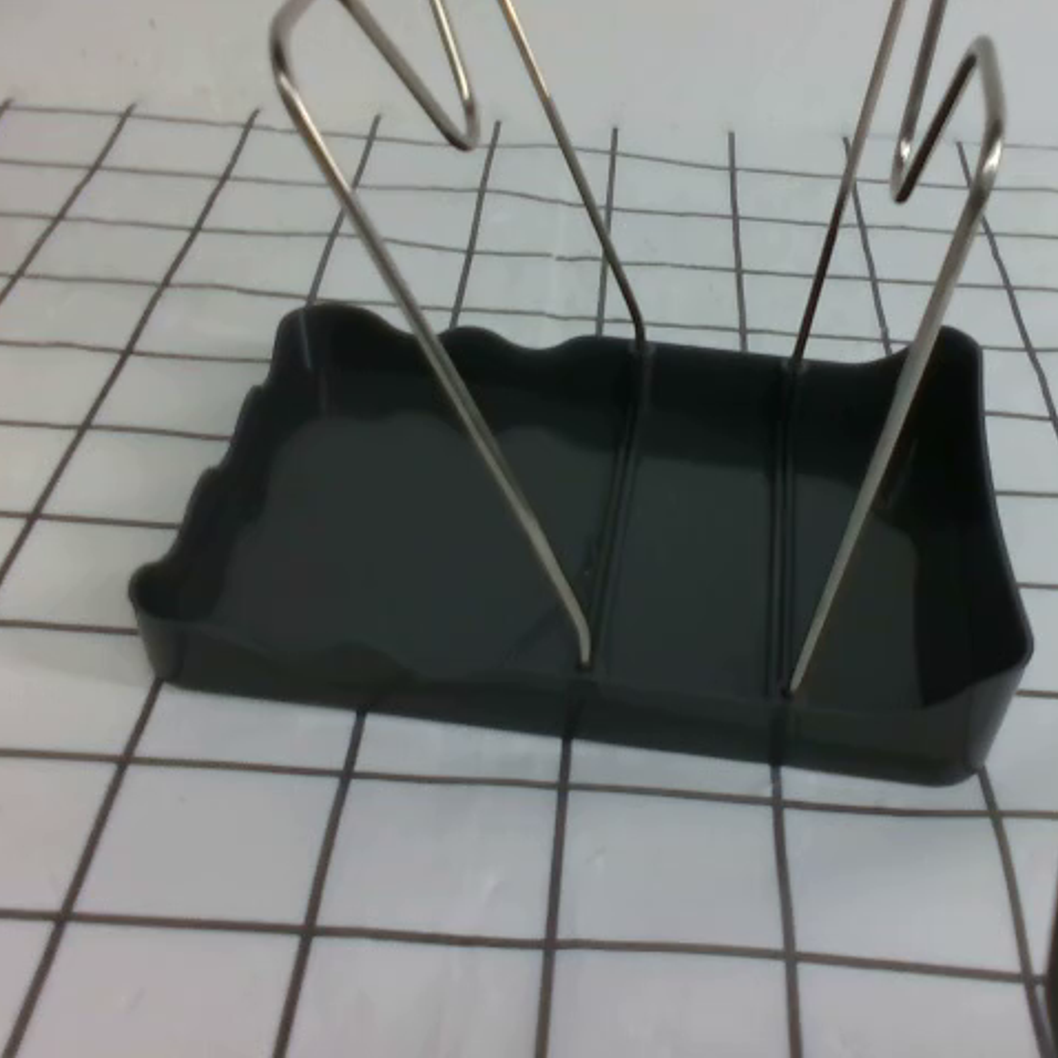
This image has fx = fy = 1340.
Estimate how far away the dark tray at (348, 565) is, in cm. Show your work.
Physical span ≈ 20.9 cm
Opposite edges: (217, 466), (1008, 565)
Span in pixels = √((1008 - 217)² + (565 - 466)²) = 797 px
Depth = focal length · physical span / span in pixels = 1340 · 20.9 / 797 = 35.1 cm
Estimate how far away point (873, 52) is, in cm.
53.9
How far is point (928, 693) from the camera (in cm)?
33.8
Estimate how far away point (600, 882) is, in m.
0.290
